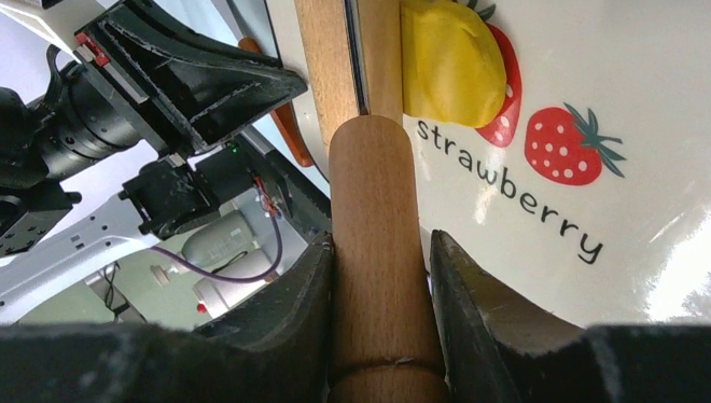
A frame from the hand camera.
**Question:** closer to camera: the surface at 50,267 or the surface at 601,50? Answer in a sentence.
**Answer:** I'd say the surface at 601,50.

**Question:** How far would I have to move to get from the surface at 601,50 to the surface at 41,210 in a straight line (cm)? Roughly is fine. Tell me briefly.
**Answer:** About 37 centimeters apart.

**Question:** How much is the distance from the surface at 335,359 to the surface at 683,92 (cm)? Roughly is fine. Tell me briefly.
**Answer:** Looks like 11 centimeters.

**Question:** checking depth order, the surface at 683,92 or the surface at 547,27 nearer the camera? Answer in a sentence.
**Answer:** The surface at 683,92 is nearer the lens.

